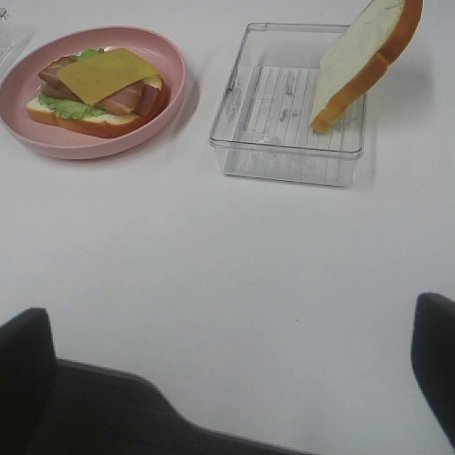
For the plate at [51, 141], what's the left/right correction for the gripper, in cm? 17.2 cm to the left.
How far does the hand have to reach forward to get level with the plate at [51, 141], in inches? 15.3 in.
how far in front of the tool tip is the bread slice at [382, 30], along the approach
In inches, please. 12.7 in.
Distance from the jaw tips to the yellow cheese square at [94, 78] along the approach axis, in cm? 41.8 cm.
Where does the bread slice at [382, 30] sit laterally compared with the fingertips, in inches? 5.4 in to the right.
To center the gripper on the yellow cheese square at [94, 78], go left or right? Left.
